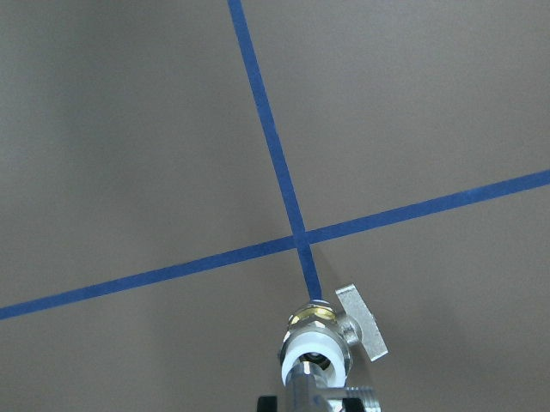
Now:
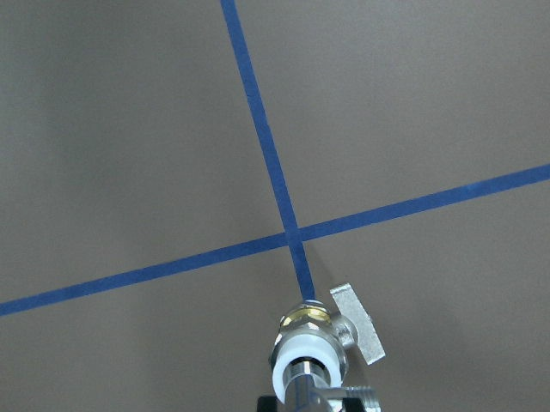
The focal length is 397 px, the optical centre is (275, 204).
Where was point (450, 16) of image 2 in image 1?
[451, 29]
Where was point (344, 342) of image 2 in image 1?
[348, 340]
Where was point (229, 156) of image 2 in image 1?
[239, 163]
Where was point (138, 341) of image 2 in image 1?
[154, 338]
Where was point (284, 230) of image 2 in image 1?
[292, 233]
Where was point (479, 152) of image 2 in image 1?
[478, 159]
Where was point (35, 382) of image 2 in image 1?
[57, 376]
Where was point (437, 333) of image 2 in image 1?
[439, 332]
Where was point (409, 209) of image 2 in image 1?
[411, 213]
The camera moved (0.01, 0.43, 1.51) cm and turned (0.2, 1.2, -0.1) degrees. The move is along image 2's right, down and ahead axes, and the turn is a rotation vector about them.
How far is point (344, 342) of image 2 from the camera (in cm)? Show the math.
Same point in image 1: (348, 340)
Lens distortion: small
With the camera's turn undone = (348, 340) rotated by (-0.2, -1.2, 0.1) degrees = (339, 341)
Shift in x = 339 - 344 = -5 px, too small to triangulate
Depth: about 22.7 cm
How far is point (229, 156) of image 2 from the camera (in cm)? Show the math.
Same point in image 1: (239, 163)
Lens distortion: small
With the camera's turn undone = (239, 163) rotated by (-0.2, -1.2, 0.1) degrees = (231, 164)
Shift in y = 164 - 156 = 8 px, too small to triangulate
Depth: about 29.3 cm
